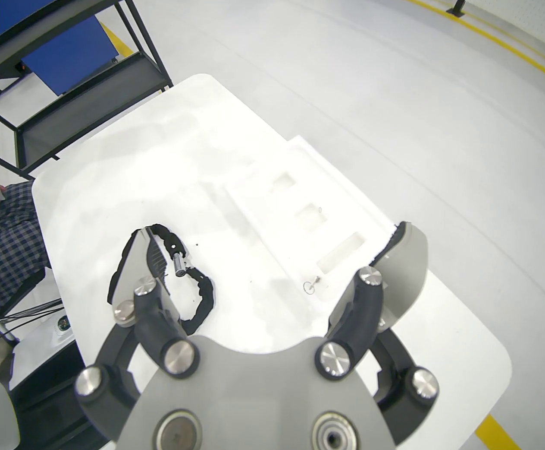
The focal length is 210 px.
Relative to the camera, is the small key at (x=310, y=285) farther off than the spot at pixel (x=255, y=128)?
no
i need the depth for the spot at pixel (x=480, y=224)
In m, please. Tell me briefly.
It's 0.983 meters away.
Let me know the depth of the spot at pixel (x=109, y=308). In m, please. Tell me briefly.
Roughly 0.383 meters from the viewpoint.
